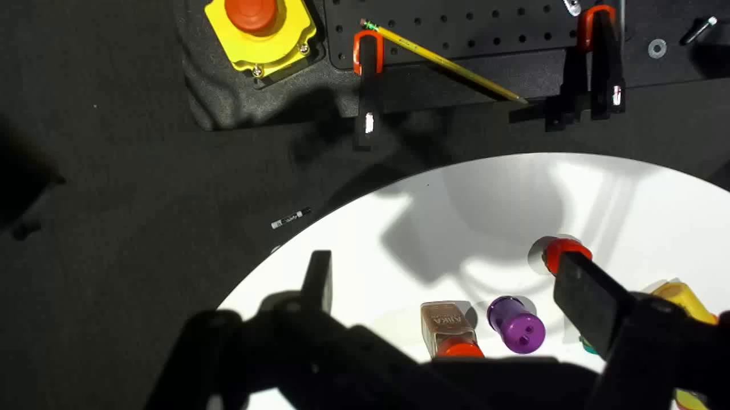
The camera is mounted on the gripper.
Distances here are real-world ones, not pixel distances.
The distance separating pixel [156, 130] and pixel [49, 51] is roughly 0.4m.
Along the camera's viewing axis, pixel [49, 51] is 1.2m out.
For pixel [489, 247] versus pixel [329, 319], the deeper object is pixel [489, 247].
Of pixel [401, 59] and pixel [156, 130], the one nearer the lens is pixel [401, 59].
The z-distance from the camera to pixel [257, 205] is 1.3m.
